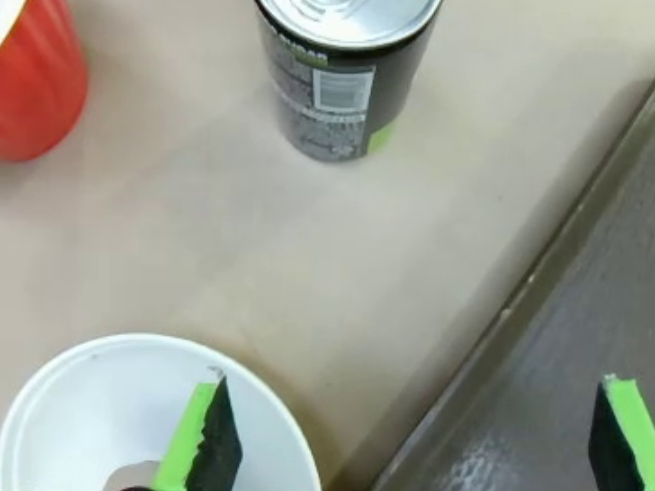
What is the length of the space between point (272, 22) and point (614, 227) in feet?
0.574

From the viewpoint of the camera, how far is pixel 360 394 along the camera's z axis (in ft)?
0.816

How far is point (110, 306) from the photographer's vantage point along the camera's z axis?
250mm

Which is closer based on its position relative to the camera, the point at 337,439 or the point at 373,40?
the point at 373,40

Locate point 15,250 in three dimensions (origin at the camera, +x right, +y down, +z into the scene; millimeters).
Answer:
(-130, 3, 252)

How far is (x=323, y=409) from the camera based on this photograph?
0.813 feet

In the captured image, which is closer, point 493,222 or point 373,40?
point 373,40

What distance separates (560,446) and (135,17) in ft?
0.831

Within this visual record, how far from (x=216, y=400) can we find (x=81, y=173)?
16.0 cm

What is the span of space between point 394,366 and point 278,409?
0.182 feet

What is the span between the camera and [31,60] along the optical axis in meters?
0.182

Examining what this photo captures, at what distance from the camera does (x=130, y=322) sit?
25.0 cm

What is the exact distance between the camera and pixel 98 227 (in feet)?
0.833

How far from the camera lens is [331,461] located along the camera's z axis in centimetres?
24.6

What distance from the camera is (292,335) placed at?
251mm

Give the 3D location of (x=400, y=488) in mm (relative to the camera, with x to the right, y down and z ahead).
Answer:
(26, 94, 240)

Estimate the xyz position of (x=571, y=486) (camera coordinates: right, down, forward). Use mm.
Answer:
(97, 100, 242)

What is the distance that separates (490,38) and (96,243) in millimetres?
186

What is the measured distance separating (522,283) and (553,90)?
9.4 cm

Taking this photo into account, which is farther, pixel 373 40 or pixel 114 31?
pixel 114 31

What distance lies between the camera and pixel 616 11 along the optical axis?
0.268 metres
